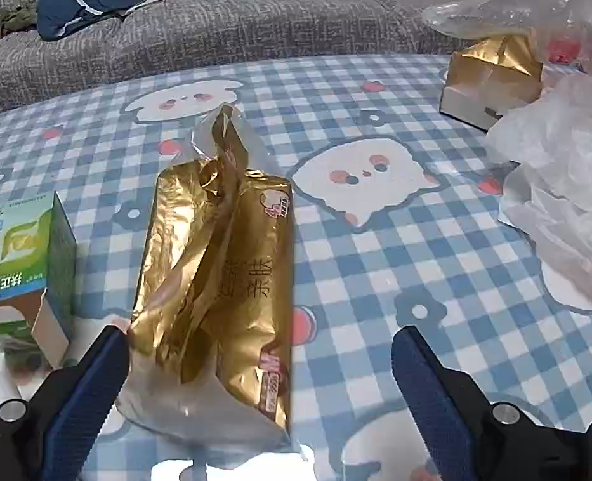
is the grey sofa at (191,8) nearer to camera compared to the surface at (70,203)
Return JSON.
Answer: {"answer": false}
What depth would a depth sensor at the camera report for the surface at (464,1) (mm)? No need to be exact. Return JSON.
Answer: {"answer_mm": 296}
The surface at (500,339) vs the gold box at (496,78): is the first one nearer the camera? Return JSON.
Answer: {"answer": true}
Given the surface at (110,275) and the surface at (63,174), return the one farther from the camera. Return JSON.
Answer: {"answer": "surface at (63,174)"}
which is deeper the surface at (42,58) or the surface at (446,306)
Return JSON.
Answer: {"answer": "surface at (42,58)"}
